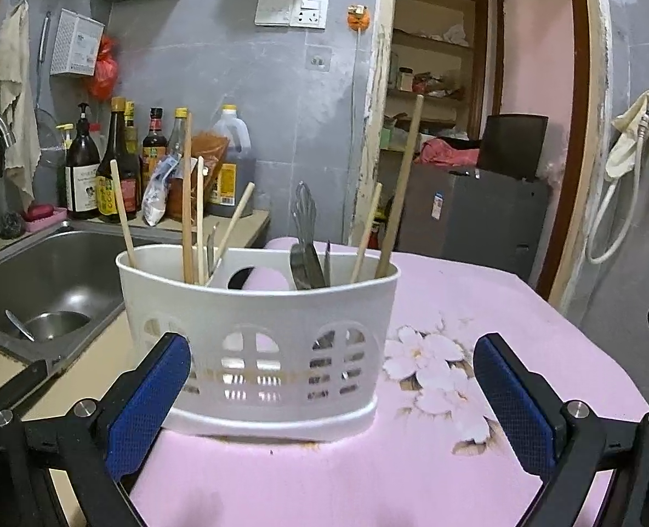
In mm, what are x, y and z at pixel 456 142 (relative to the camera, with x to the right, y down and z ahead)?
(775, -699, 1775)

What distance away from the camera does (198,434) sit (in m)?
0.214

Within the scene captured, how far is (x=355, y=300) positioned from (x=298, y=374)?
0.059 m

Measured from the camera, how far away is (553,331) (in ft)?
1.241

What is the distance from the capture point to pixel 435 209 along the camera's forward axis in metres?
1.273

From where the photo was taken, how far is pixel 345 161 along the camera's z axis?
0.774 m

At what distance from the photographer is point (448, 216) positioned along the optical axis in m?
1.180

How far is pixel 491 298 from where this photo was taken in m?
0.470

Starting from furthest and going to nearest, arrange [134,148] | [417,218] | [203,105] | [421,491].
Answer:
[417,218]
[203,105]
[134,148]
[421,491]

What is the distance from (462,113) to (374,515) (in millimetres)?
2199

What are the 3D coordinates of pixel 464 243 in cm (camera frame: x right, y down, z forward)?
(53.8, -7.1, 121.4)

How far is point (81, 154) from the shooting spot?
566mm

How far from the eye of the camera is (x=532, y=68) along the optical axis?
121.8 centimetres

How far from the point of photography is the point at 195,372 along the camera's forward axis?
195mm

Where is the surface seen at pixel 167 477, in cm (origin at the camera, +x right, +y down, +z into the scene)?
(-10.4, 14.4, 17.3)

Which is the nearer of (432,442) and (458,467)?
(458,467)

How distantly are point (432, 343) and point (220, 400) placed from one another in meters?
0.242

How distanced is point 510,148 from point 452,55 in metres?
0.944

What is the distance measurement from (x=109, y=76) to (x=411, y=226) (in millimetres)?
1350

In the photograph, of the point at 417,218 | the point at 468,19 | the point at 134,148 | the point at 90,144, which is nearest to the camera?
the point at 90,144

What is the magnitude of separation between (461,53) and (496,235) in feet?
4.445

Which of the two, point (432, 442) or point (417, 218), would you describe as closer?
point (432, 442)

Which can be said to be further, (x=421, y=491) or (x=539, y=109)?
(x=539, y=109)
